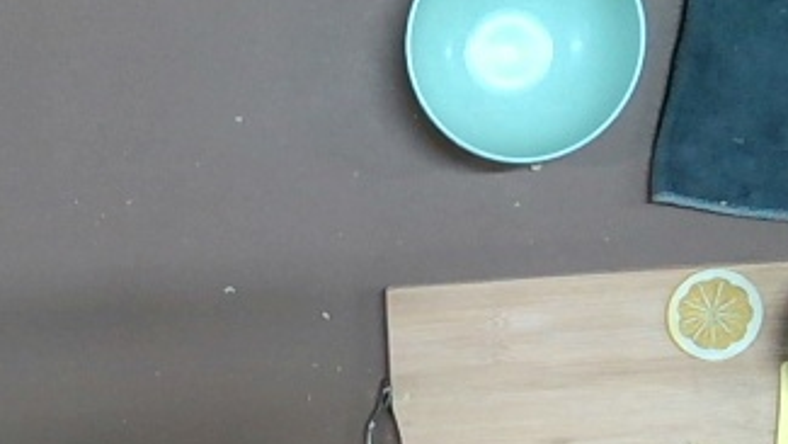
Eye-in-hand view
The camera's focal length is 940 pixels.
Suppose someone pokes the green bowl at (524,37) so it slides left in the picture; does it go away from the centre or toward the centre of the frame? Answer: toward the centre
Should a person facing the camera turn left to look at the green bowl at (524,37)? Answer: yes
